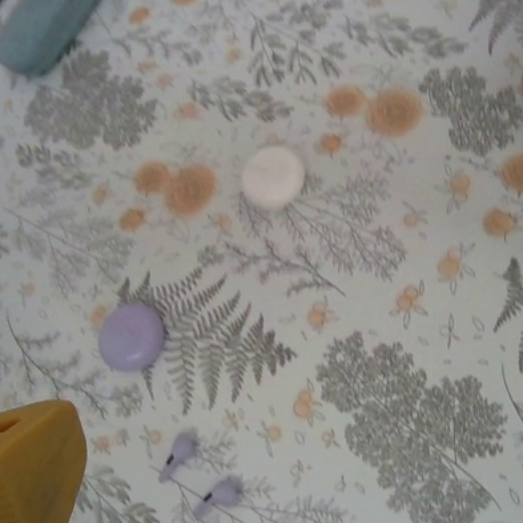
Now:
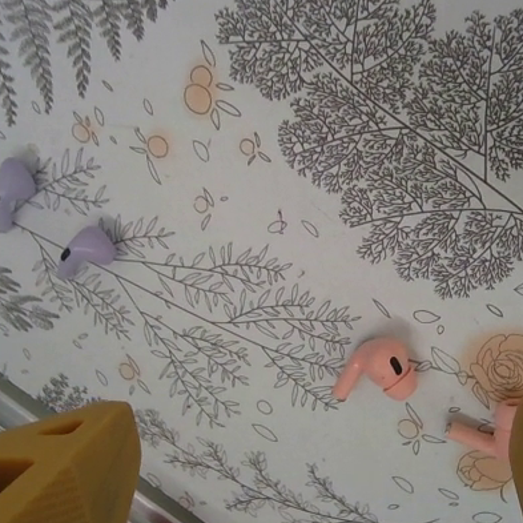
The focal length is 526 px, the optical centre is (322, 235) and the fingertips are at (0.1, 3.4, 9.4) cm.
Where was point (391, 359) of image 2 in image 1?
out of view
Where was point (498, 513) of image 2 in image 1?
out of view
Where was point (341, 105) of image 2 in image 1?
[379, 418]
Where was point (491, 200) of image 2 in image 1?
[460, 475]
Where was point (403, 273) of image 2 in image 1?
[414, 519]
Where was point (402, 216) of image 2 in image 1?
[412, 482]
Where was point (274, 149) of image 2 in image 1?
[342, 440]
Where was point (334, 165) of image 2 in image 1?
[375, 450]
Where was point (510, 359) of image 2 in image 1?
out of view
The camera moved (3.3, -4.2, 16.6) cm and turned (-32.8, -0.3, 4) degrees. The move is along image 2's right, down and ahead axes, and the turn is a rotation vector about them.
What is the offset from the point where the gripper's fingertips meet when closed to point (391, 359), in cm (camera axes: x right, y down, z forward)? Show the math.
Same point in image 1: out of view, so can't triangulate
Estimated depth ≈ 17.0 cm
Right of the camera = (x − centre x) × depth / focal length = (391 − 322) × 17.0 / 526 = 2.2 cm
Down from the camera = (y − centre y) × depth / focal length = (359 − 235) × 17.0 / 526 = 4.0 cm
Offset = (right, down, depth) − fingertips = (2.2, 4.0, 17.0) − (0.1, 3.4, 9.4) = (2.1, 0.6, 7.6) cm
Between the fingers? no
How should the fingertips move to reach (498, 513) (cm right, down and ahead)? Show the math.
Same point in image 1: out of view, so can't triangulate
Estimated depth ≈ 18.5 cm
Right of the camera ≈ 6.3 cm
Down from the camera ≈ 9.9 cm
Offset = (right, down, depth) − fingertips = (6.3, 9.9, 18.5) − (0.1, 3.4, 9.4) = (6.2, 6.5, 9.1) cm
Between the fingers? no
